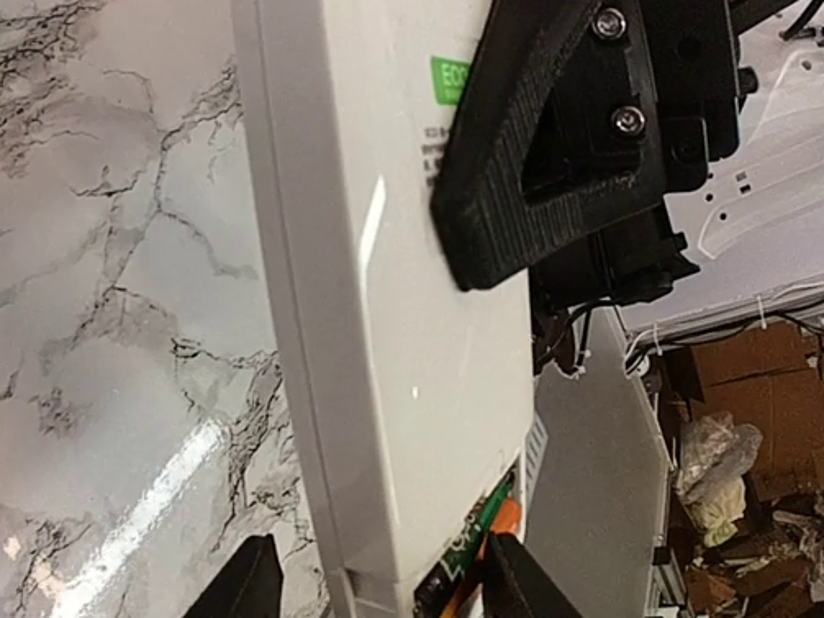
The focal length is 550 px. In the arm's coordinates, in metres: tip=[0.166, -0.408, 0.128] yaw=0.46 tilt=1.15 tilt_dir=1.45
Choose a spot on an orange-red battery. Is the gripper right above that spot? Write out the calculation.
Orange-red battery: pixel (449, 610)
Going straight down, the gripper lands at: (379, 561)
Gap right in the picture ≈ 0.001 m
Gap up in the picture ≈ -0.009 m
Picture right, in the arm's axes = (cos(yaw), sin(yaw)) = (cos(0.46), sin(0.46)) = (0.896, 0.444)
Picture up, in the arm's axes = (-sin(yaw), cos(yaw)) = (-0.444, 0.896)
Move = gap right × picture right + gap up × picture up = 0.001 × (0.896, 0.444) + (-0.009) × (-0.444, 0.896) = (0.005, -0.008) m
Goal = tip + move = (0.166, -0.408) + (0.005, -0.008) = (0.171, -0.416) m
Distance to move = √(0.005² + (-0.008)²) = 0.009 m
Lined up (within 0.02 m)? 0.009 < 0.02, so yes
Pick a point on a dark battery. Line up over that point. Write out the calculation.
Dark battery: pixel (475, 545)
Going straight down, the gripper lands at: (379, 561)
Gap right in the picture ≈ 0.005 m
Gap up in the picture ≈ 0.002 m
Picture right, in the arm's axes = (cos(yaw), sin(yaw)) = (cos(0.46), sin(0.46)) = (0.896, 0.444)
Picture up, in the arm's axes = (-sin(yaw), cos(yaw)) = (-0.444, 0.896)
Move = gap right × picture right + gap up × picture up = 0.005 × (0.896, 0.444) + 0.002 × (-0.444, 0.896) = (0.004, 0.004) m
Goal = tip + move = (0.166, -0.408) + (0.004, 0.004) = (0.170, -0.404) m
Distance to move = √(0.004² + 0.004²) = 0.006 m
Lined up already (within 0.02 m)? 0.006 < 0.02, so yes
